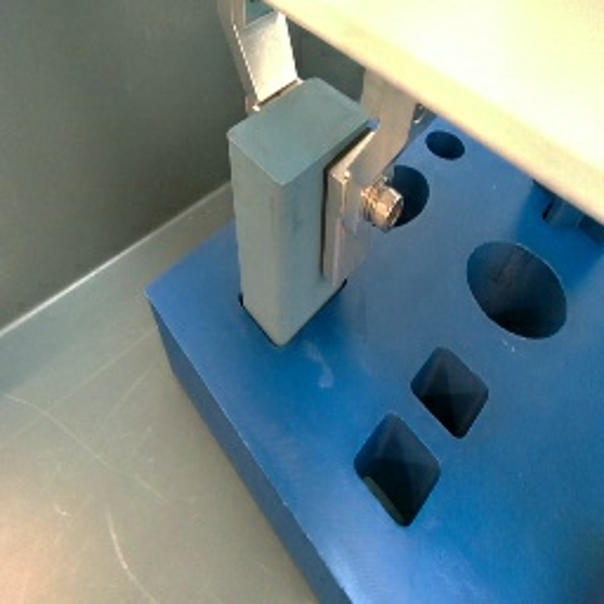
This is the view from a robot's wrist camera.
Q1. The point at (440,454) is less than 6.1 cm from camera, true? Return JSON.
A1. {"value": false}

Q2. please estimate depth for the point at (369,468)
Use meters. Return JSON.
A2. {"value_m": 0.147}

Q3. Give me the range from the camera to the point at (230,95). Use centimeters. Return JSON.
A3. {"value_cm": 24.9}

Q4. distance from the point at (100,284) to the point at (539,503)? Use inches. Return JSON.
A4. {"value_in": 9.2}

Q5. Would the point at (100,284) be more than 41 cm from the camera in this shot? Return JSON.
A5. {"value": false}

